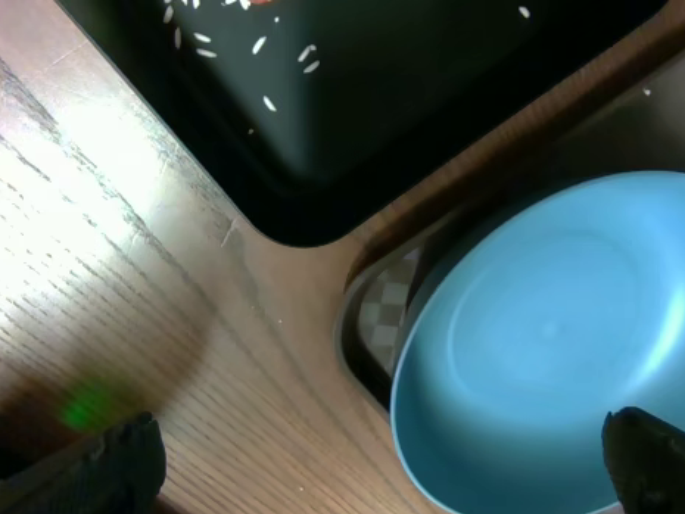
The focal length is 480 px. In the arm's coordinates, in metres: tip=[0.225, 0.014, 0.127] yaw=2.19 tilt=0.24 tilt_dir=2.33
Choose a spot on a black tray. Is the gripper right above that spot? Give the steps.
Black tray: pixel (404, 94)
Where the gripper would land: (315, 245)
Offset right in the image ≈ 0.044 m
Offset up in the image ≈ 0.052 m
Image right, in the arm's axes = (cos(yaw), sin(yaw)) = (cos(2.19), sin(2.19)) = (-0.580, 0.814)
Image up, in the arm's axes = (-sin(yaw), cos(yaw)) = (-0.814, -0.580)
Move = offset right * image right + offset up * image up = 0.044 * (-0.580, 0.814) + 0.052 * (-0.814, -0.580) = (-0.068, 0.006) m
Goal = tip + move = (0.225, 0.014) + (-0.068, 0.006) = (0.157, 0.020) m
Distance to move = sqrt((-0.068)^2 + 0.006^2) = 0.068 m
Lined up (within 0.02 m)? 0.068 >= 0.02, so no
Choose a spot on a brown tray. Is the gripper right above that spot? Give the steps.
Brown tray: pixel (650, 133)
Where the gripper would land: (315, 245)
Offset right in the image ≈ 0.170 m
Offset up in the image ≈ 0.034 m
Image right, in the arm's axes = (cos(yaw), sin(yaw)) = (cos(2.19), sin(2.19)) = (-0.580, 0.814)
Image up, in the arm's axes = (-sin(yaw), cos(yaw)) = (-0.814, -0.580)
Move = offset right * image right + offset up * image up = 0.170 * (-0.580, 0.814) + 0.034 * (-0.814, -0.580) = (-0.126, 0.119) m
Goal = tip + move = (0.225, 0.014) + (-0.126, 0.119) = (0.099, 0.133) m
Distance to move = sqrt((-0.126)^2 + 0.119^2) = 0.173 m
Lined up (within 0.02 m)? 0.173 >= 0.02, so no
